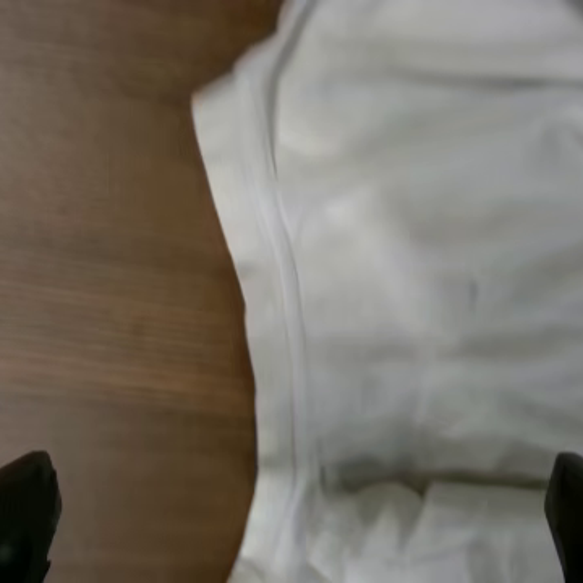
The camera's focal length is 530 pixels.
### What's the remaining forward stroke to the white garment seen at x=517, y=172? I need it in cm.
It's 11.6 cm.

### Is the white garment right of the gripper or left of it?
My answer: right.

